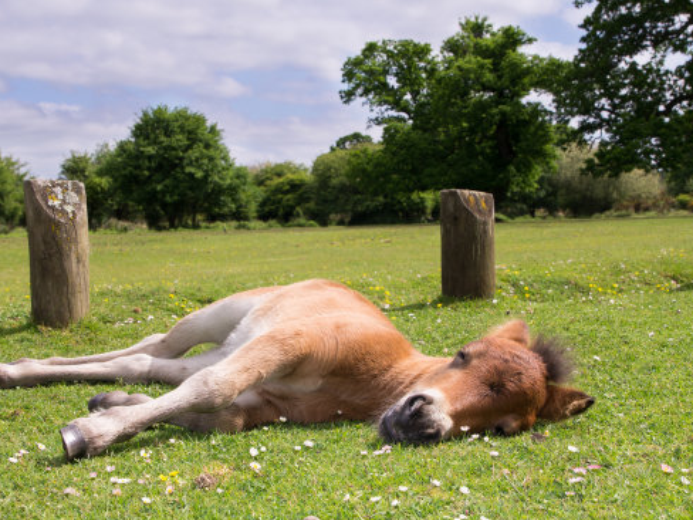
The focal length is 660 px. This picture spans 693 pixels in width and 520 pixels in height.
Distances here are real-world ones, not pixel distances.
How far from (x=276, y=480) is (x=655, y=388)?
139 inches

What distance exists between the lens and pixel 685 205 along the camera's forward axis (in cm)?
5422

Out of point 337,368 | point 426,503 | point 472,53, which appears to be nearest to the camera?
point 426,503

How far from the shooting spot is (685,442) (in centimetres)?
413

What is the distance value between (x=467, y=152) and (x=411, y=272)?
35.3m

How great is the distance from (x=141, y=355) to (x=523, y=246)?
18555mm

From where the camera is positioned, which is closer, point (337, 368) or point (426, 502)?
point (426, 502)

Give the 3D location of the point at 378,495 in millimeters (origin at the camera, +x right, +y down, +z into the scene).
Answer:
(160, 1180, 3306)

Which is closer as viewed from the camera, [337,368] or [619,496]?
[619,496]

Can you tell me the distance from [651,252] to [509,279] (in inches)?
280

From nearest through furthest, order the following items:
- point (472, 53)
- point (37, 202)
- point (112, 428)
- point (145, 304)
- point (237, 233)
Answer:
point (112, 428) < point (37, 202) < point (145, 304) < point (237, 233) < point (472, 53)

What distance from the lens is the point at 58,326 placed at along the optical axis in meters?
8.47

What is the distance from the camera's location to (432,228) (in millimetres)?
38930

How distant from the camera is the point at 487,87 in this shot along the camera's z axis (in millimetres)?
46406

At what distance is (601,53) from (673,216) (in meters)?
11.6

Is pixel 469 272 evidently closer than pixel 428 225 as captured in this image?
Yes

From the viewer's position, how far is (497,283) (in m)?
12.1

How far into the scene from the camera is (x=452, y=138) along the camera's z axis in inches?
1930

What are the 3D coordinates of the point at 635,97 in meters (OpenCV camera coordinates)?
(16.89, -9.51, 38.47)

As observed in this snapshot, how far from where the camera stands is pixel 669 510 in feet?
10.1

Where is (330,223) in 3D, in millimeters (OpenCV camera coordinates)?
(-1541, -3420, 61911)

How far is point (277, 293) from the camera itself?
6010 mm

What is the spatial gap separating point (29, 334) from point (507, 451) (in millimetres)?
6621
